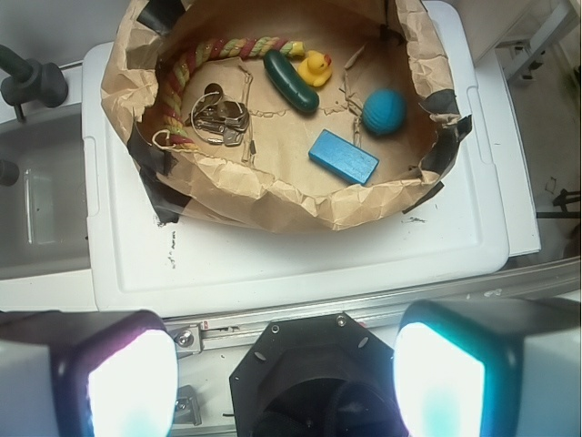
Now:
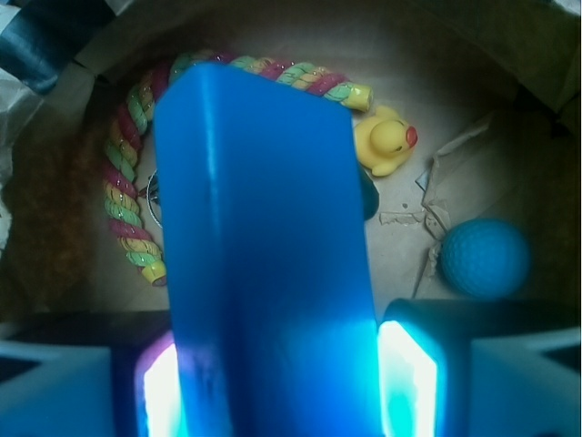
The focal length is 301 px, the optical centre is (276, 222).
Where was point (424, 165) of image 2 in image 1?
[341, 79]
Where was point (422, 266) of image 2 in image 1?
[353, 131]
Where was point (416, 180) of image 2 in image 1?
[339, 88]
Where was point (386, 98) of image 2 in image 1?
[313, 50]
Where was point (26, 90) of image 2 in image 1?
[157, 36]
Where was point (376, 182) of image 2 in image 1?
[317, 92]
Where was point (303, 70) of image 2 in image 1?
[266, 40]
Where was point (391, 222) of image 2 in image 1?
[331, 112]
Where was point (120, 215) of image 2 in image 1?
[178, 131]
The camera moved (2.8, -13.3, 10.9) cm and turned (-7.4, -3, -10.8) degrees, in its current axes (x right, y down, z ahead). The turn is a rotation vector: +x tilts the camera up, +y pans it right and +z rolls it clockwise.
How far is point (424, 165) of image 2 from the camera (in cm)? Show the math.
In image 1: (341, 79)
Lens distortion: small
With the camera's turn undone = (341, 79) rotated by (7.4, 3, 10.8) degrees = (395, 44)
Disparity in y = 44 - 165 = -121 px
Pixels from centre = 44 - 222 = -178 px
Depth = (focal length · move down - pixels from centre · move ahead) / disparity = (301 · (-13.3) - (-178) · 10.9) / (-121) = (-4003.3 - (-1940.2)) / (-121) = -2063.1 / (-121) = 17.1 cm
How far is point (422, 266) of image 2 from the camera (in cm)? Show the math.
In image 1: (353, 131)
Lens distortion: small
With the camera's turn undone = (353, 131) rotated by (7.4, 3, 10.8) degrees = (395, 104)
Disparity in y = 104 - 266 = -162 px
Pixels from centre = 104 - 222 = -118 px
Depth = (focal length · move down - pixels from centre · move ahead) / disparity = (301 · (-13.3) - (-118) · 10.9) / (-162) = (-4003.3 - (-1286.2)) / (-162) = -2717.1 / (-162) = 16.8 cm
